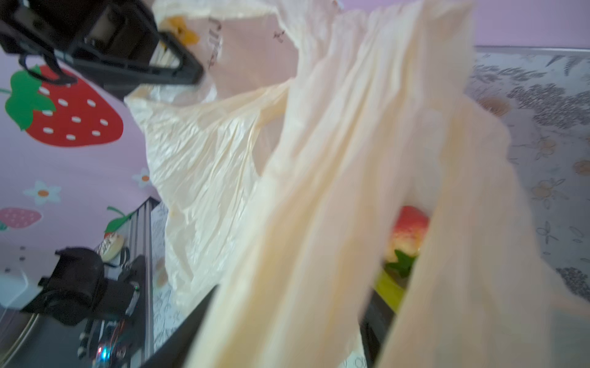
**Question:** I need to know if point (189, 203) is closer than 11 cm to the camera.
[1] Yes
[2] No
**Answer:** [2]

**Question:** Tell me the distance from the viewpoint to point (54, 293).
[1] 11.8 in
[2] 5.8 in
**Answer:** [1]

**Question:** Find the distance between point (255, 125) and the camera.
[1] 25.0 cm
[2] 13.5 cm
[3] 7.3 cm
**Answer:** [2]

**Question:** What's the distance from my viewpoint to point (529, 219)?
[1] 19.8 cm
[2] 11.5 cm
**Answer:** [1]

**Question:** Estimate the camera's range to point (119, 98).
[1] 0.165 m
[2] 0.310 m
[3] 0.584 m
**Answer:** [1]

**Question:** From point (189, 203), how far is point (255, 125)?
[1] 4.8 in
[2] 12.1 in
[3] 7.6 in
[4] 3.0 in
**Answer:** [4]

